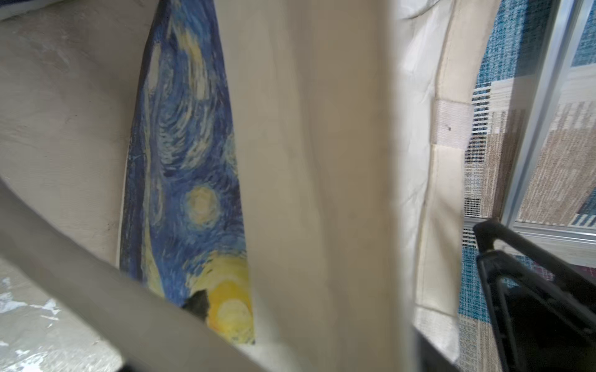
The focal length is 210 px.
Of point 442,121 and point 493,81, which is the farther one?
point 493,81

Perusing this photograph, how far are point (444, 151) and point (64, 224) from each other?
36.6 centimetres

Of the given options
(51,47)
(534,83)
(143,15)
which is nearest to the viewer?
(51,47)

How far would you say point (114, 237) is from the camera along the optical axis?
0.711 feet

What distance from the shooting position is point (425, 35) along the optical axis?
0.172 m

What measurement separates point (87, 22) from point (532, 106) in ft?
2.267

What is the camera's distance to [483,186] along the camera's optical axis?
2.018ft

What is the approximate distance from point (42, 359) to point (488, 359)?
974 millimetres

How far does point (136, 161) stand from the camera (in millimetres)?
211

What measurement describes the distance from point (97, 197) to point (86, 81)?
0.106 m

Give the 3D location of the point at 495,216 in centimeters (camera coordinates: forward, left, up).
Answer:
(68.4, -68.0, -11.1)

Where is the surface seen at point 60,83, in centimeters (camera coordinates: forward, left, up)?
(18.8, 20.8, 8.3)

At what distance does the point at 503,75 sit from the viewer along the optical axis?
39.6cm

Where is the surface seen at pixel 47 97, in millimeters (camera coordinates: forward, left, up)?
(183, 213, 69)

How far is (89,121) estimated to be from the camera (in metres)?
0.203

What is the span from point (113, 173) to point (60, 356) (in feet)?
0.538

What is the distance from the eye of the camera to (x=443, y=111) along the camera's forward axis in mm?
203

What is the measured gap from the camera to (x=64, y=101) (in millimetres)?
190

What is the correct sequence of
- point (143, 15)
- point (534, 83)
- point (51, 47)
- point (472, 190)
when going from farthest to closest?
point (472, 190), point (534, 83), point (143, 15), point (51, 47)

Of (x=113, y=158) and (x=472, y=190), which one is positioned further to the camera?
(x=472, y=190)

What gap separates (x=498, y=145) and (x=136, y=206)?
736 millimetres

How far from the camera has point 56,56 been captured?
186 mm

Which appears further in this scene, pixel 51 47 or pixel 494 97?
pixel 494 97
